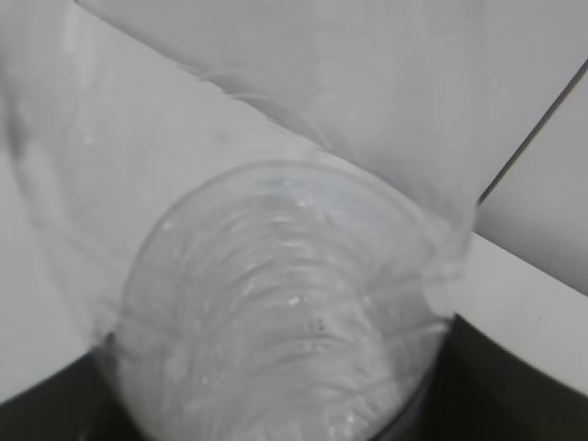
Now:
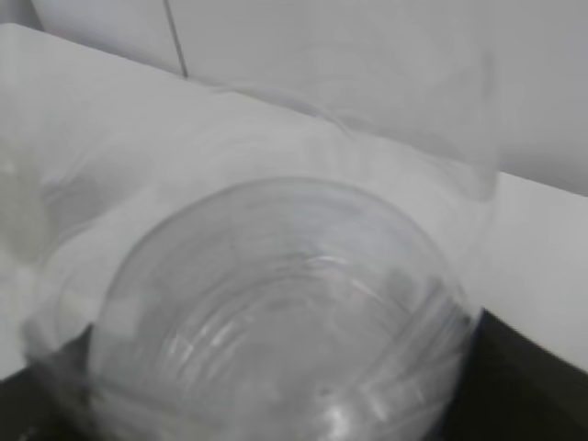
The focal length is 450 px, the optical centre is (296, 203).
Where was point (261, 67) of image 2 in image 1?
[161, 19]
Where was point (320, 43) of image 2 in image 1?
[220, 17]
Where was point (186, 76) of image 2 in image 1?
[78, 2]
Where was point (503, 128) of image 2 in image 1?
[361, 130]
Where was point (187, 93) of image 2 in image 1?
[80, 27]
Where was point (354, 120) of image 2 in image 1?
[245, 93]
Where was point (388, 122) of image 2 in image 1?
[274, 102]
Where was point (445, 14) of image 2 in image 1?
[328, 31]
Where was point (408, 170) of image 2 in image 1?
[284, 153]
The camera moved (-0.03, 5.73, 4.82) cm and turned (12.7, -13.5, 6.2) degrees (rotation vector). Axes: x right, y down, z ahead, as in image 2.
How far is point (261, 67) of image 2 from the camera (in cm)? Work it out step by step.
Match in image 1: (161, 19)
Lens distortion: small
With the camera's turn undone = (161, 19) rotated by (-12.7, 13.5, -6.2) degrees = (264, 141)
Shift in y = 141 - 67 = 74 px
Pixels from centre = 141 - 203 = -62 px
Depth = (focal length * move down - pixels from centre * move ahead) / shift = (450 * 5.73 - (-62) * 4.82) / 74 = (2578.5 - (-298.84)) / 74 = 2877.34 / 74 = 38.9 cm
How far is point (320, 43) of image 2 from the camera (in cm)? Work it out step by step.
Match in image 1: (220, 17)
Lens distortion: small
With the camera's turn undone = (220, 17) rotated by (-12.7, 13.5, -6.2) degrees = (315, 131)
Shift in y = 131 - 43 = 88 px
Pixels from centre = 131 - 203 = -72 px
Depth = (focal length * move down - pixels from centre * move ahead) / shift = (450 * 5.73 - (-72) * 4.82) / 88 = (2578.5 - (-347.04)) / 88 = 2925.54 / 88 = 33.2 cm
